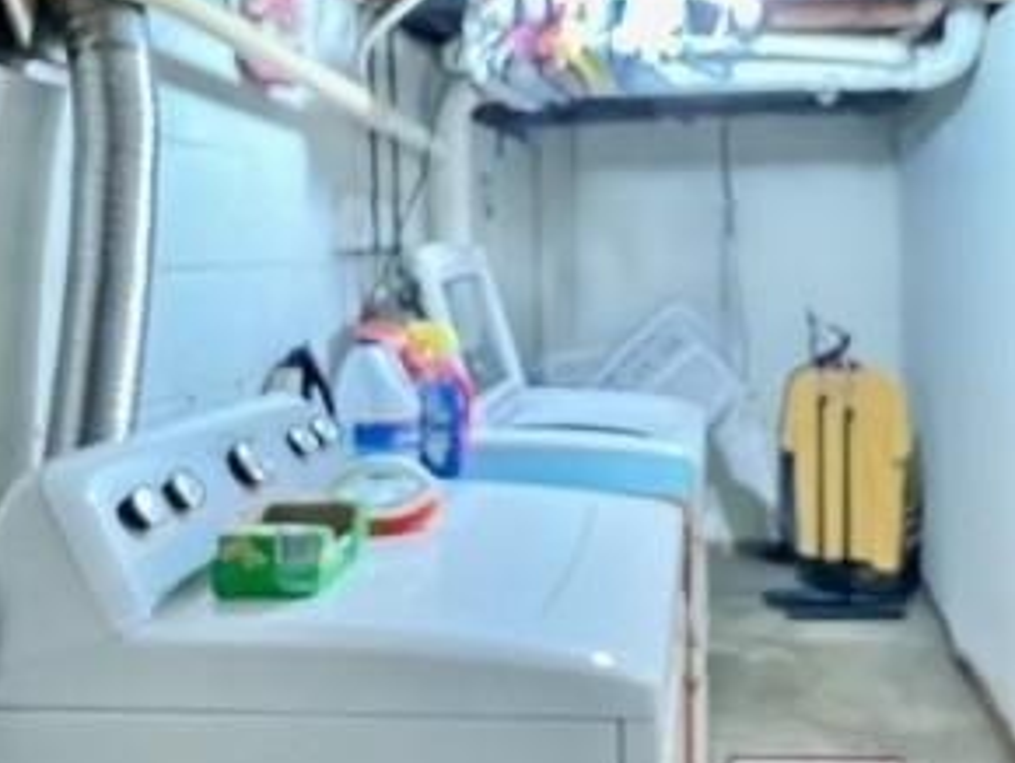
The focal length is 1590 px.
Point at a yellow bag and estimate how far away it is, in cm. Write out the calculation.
Location: (848, 470)
Edges: (834, 365), (859, 572)
Apparent size = sqrt((859 - 834)**2 + (572 - 365)**2) = 209 px
Physical size ~ 64.7 cm
Depth = focal length * physical size / apparent size = 1590 * 64.7 / 209 = 492.2 cm
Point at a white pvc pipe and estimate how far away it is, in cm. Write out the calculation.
Location: (831, 68)
Edges: (635, 99), (981, 47)
Apparent size = sqrt((981 - 635)**2 + (99 - 47)**2) = 350 px
Physical size ~ 86.8 cm
Depth = focal length * physical size / apparent size = 1590 * 86.8 / 350 = 394.3 cm
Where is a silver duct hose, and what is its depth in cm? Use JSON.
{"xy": [103, 215], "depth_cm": 193.8}
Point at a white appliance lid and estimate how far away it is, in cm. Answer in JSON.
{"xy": [418, 624], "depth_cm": 147.3}
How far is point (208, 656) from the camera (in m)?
1.45
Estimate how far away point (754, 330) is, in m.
5.65
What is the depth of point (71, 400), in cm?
188.6
